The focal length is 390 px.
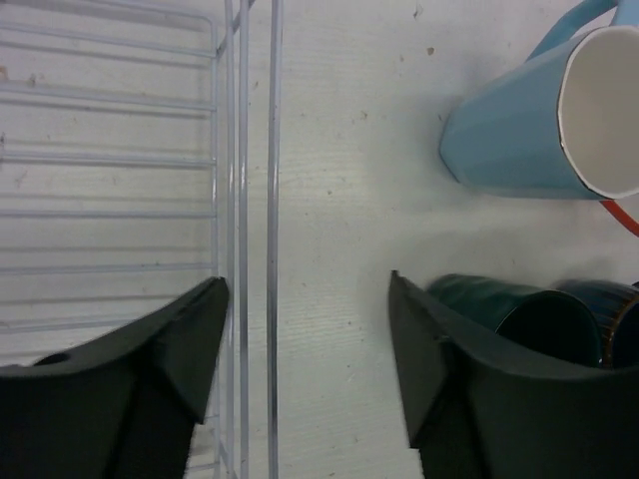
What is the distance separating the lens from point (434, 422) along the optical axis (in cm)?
9.5

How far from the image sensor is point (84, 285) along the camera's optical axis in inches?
8.71

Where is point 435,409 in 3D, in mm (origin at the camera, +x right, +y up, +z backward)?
(27, -40, -94)

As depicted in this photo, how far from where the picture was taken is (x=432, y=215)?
28.4cm

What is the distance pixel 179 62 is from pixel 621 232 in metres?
0.380

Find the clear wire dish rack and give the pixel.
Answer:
(244, 149)

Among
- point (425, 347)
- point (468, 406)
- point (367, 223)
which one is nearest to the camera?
point (468, 406)

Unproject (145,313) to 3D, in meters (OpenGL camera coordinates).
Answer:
(-0.108, -0.043, -0.232)

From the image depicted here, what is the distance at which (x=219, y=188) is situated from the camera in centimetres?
24.0

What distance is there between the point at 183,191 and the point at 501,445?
216 mm

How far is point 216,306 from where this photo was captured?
0.147 m

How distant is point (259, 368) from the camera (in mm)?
255

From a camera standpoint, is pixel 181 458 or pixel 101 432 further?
pixel 181 458

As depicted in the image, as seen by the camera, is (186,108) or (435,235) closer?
(186,108)

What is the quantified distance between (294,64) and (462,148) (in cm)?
12.1

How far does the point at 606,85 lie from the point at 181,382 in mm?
249

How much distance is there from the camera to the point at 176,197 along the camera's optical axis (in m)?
0.233

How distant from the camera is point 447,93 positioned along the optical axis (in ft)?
0.923
